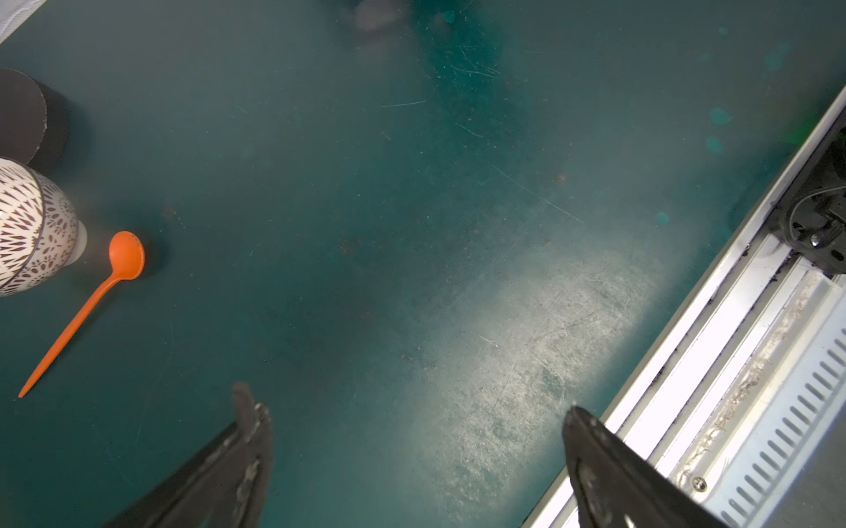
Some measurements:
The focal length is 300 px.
My fingers vs the metal rail at [732, 365]: how far apart, left to right? Tell me briefly. Answer: 26.3 centimeters to the right, more or less.
From where this photo was taken, how far away is the metal rail at [732, 365]? Answer in a sentence. Answer: I'd say 24.8 centimeters.
